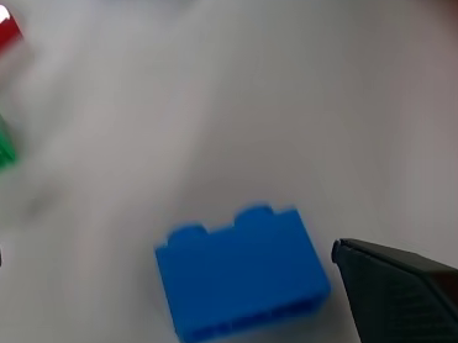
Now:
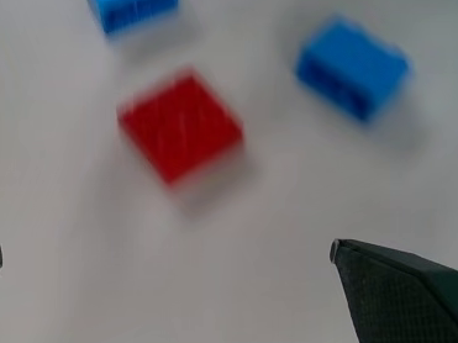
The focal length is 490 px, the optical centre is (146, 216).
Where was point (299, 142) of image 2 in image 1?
[79, 18]
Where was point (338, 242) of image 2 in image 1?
on the gripper
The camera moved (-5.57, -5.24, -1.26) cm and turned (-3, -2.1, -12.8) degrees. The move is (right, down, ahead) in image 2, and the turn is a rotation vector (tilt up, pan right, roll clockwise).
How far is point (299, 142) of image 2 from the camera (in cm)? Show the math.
Match in image 1: (79, 18)
Lens distortion: small
Corrected for the turn = (79, 18) rotated by (3, 2.1, 12.8) degrees = (145, -20)
Disparity in y = -20 − 142 = -162 px
Pixels from centre = -20 − 216 = -236 px
Depth = (focal length × move down − pixels from centre × move ahead) ÷ disparity = (490 × (-5.24) − (-236) × (-1.26)) ÷ (-162) = (-2567.6 − 297.36) ÷ (-162) = -2864.96 ÷ (-162) = 17.7 cm
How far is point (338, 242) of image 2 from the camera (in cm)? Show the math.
Match in image 1: it moves with the camera, so can't triangulate
Depth ≈ 10.3 cm
